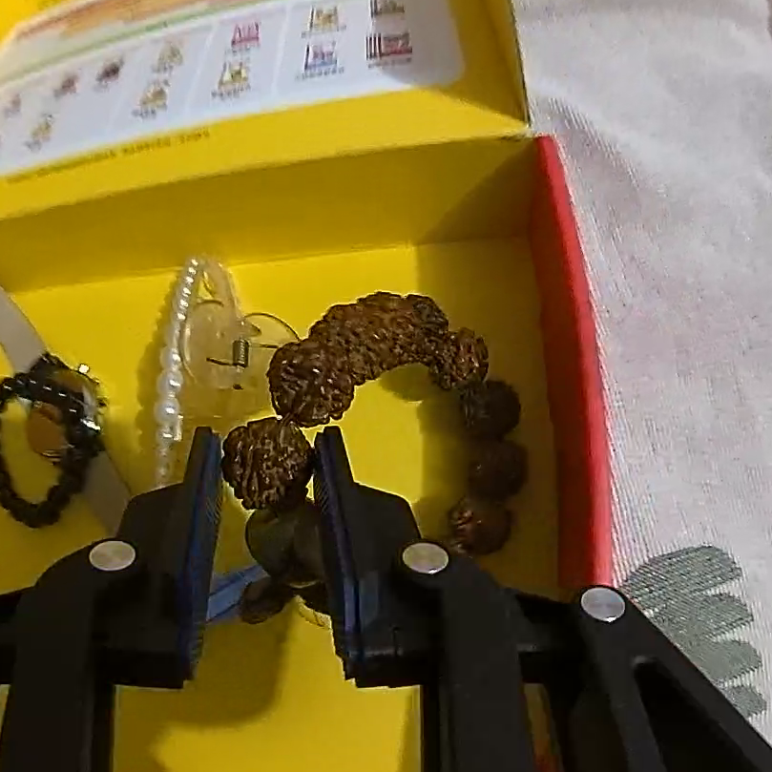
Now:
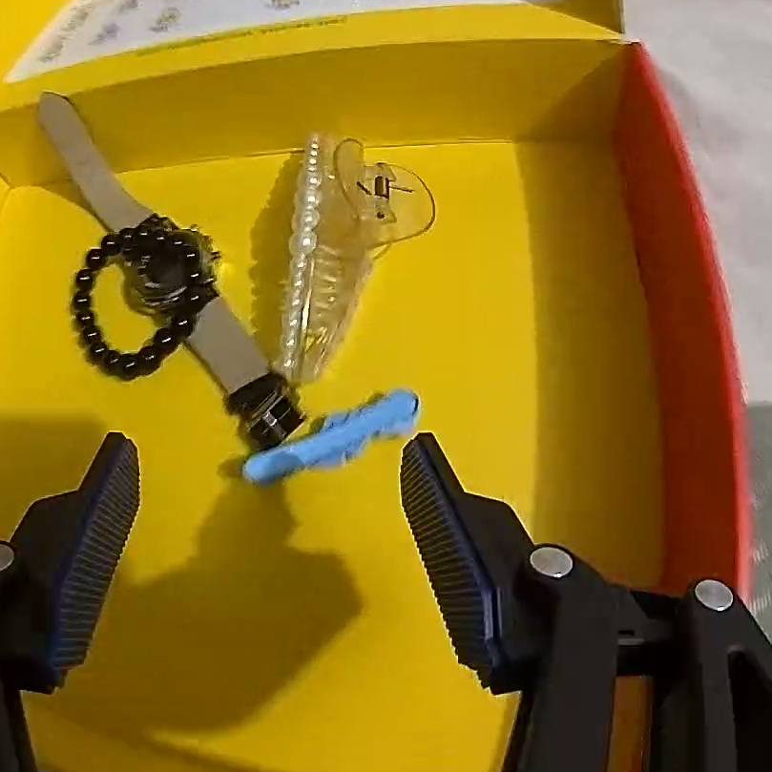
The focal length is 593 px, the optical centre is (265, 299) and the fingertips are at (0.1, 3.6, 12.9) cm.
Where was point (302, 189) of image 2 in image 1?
[170, 342]
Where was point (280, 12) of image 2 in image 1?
[145, 122]
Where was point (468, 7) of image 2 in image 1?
[344, 102]
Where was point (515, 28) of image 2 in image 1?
[395, 130]
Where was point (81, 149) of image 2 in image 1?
out of view
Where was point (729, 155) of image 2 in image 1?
[678, 233]
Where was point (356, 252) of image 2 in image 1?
[223, 424]
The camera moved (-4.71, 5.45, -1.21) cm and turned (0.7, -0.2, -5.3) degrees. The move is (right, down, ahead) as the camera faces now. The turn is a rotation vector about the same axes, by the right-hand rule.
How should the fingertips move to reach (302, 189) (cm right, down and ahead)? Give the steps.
Match in image 1: (170, 342)
Lens distortion: small
Corrected for the turn = (170, 342) rotated by (-0.7, 0.2, 5.3) degrees = (168, 340)
Disparity in y = 340 − 189 = 151 px
Pixels from centre = 340 − 299 = 41 px
Depth = (focal length × move down − pixels from centre × move ahead) ÷ disparity = (593 × 5.45 − 41 × (-1.21)) ÷ 151 = (3231.85 − (-49.61)) ÷ 151 = 3281.46 ÷ 151 = 21.7 cm
Right of the camera = (x − centre x) × depth ÷ focal length = (302 − 265) × 21.7 ÷ 593 = 1.4 cm
Down from the camera = (y − centre y) × depth ÷ focal length = (189 − 299) × 21.7 ÷ 593 = -4.0 cm
From the fingertips = (right, down, depth) − fingertips = (1.4, -4.0, 21.7) − (0.1, 3.6, 12.9) = (1.3, -7.6, 8.8) cm
Between the fingers? no
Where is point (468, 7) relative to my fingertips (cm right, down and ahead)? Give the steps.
Match in image 1: (344, 102)
Lens distortion: too large to triangulate
Depth by eye ≈ 20.6 cm
Right of the camera ≈ 8.1 cm
Down from the camera ≈ -11.7 cm
From the fingertips = (right, down, depth) − fingertips = (8.1, -11.7, 20.6) − (0.1, 3.6, 12.9) = (8.0, -15.3, 7.7) cm
Between the fingers? no
